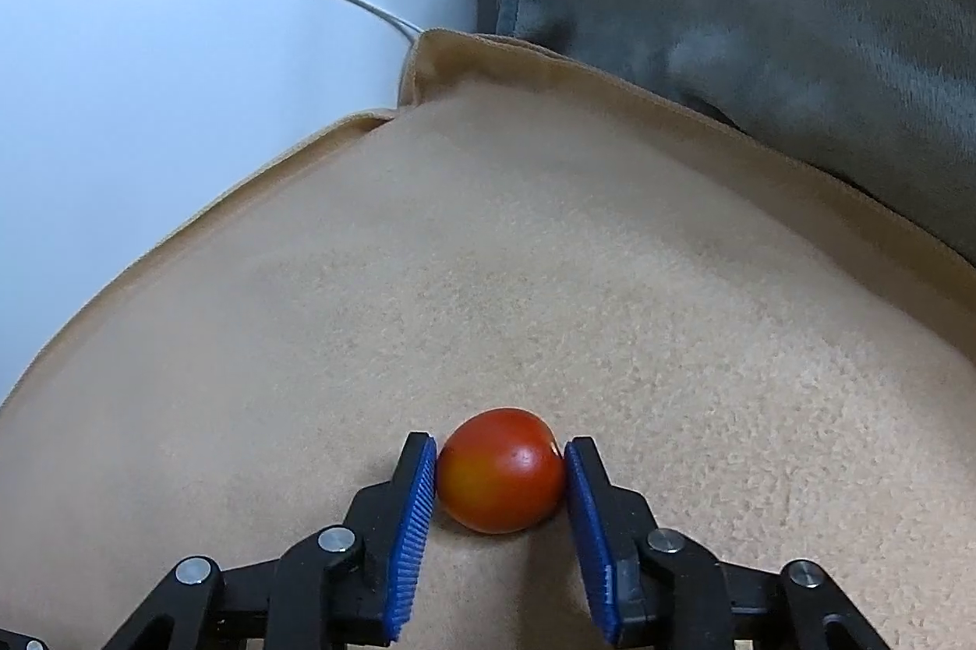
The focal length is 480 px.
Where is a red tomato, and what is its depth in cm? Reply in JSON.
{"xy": [501, 467], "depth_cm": 10.7}
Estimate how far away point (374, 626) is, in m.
0.063
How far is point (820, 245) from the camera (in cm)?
14.8
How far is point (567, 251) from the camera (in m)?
0.175
